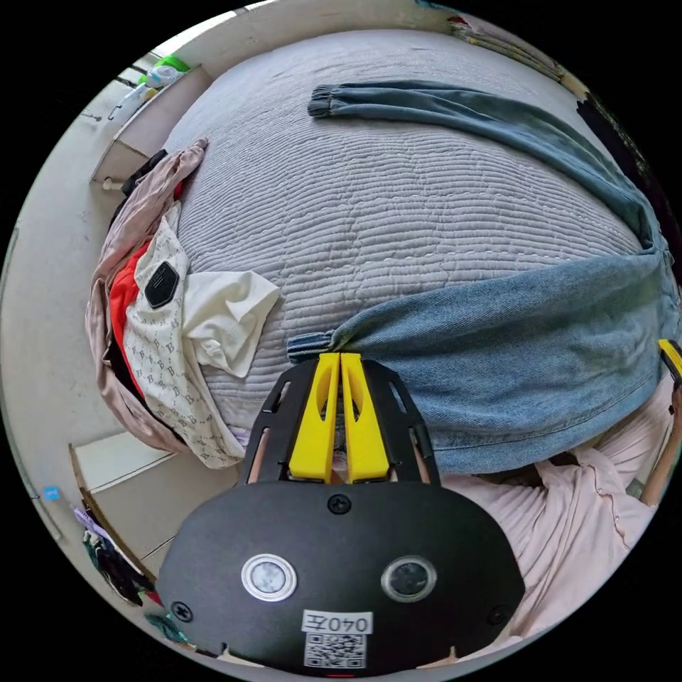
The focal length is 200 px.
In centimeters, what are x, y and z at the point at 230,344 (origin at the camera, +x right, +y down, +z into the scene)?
(-14.7, -0.5, 23.6)

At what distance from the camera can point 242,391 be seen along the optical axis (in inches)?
10.05

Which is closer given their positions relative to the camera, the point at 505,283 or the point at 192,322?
the point at 505,283

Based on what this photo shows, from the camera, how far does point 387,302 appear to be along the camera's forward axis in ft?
0.63

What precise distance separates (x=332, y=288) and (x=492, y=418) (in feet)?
0.73

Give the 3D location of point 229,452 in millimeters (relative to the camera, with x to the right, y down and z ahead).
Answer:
(-205, 186, 294)

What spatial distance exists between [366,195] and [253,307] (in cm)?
19.3

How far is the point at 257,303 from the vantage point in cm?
21.3

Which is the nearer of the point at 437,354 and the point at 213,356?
the point at 437,354

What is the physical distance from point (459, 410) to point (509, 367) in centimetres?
7.4

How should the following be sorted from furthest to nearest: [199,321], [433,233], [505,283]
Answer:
[199,321]
[433,233]
[505,283]

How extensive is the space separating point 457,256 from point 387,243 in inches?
3.09

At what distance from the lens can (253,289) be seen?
21.7 cm

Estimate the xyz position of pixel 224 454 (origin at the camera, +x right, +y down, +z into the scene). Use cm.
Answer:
(-21.6, 19.1, 29.3)

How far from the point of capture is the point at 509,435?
0.550 feet

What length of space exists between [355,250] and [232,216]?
23.0cm

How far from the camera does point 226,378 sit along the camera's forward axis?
10.45 inches

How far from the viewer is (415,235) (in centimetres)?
19.3

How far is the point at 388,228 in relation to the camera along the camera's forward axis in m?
0.20

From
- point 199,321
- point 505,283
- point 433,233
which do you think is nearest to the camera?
point 505,283

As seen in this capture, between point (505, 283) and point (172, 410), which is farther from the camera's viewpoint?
point (172, 410)

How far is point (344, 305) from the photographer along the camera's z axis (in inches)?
8.36

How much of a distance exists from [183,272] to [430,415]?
0.41 meters
